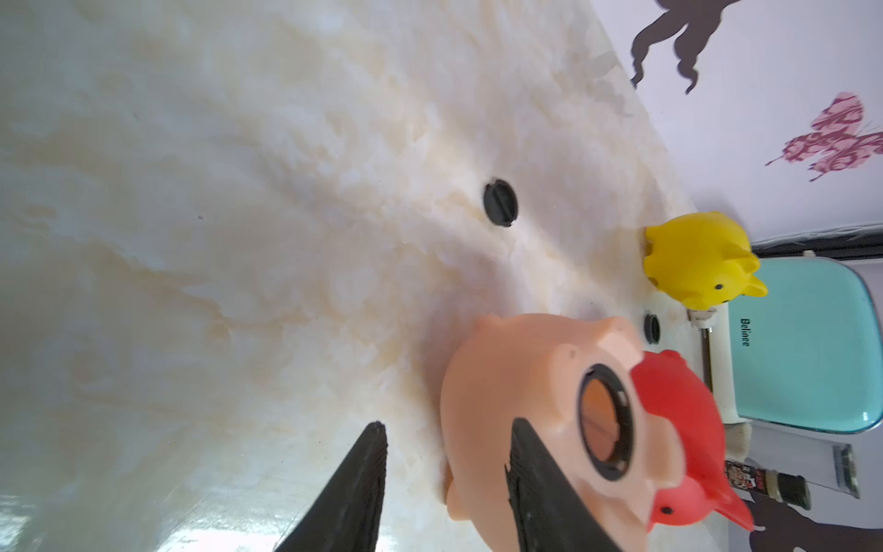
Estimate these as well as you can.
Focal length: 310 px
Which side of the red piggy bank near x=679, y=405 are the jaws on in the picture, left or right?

Left

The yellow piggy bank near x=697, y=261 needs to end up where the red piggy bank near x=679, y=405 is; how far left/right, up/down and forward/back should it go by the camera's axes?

138 mm to the left; 96 mm down; 152 mm back

